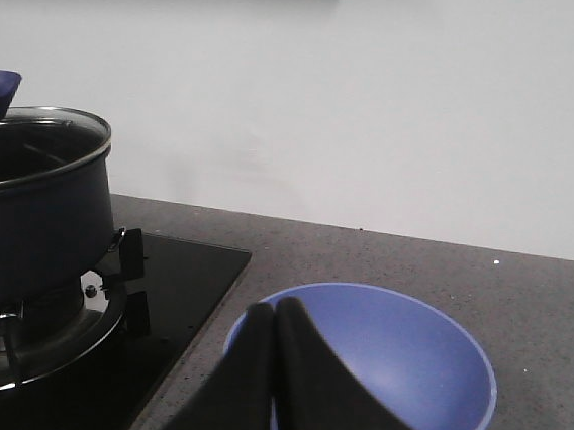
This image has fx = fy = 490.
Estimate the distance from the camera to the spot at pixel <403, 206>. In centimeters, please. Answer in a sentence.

Its depth is about 56.7 cm.

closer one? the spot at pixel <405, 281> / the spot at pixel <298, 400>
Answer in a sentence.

That would be the spot at pixel <298, 400>.

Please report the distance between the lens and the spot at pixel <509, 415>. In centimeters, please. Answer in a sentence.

It's about 34.1 cm away.

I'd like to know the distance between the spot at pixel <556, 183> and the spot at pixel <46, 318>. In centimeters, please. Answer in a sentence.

I get 48.6 cm.

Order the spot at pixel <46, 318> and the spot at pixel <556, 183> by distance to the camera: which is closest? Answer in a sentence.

The spot at pixel <46, 318> is nearer.

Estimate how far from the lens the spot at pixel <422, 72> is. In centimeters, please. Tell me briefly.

Around 50.2 cm.

